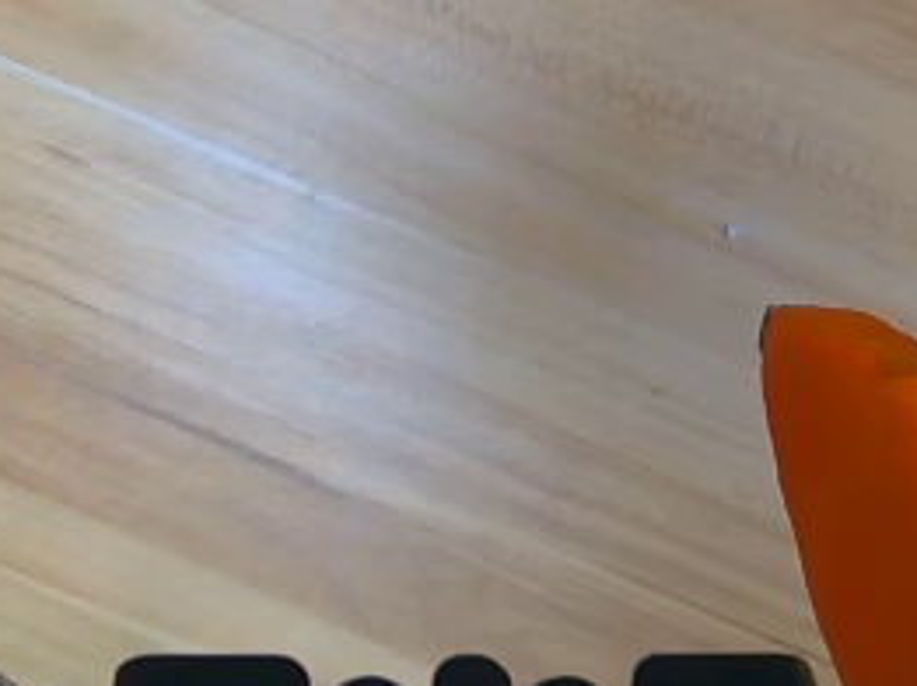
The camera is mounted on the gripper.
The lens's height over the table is 12 inches.
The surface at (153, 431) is 0 inches above the table.
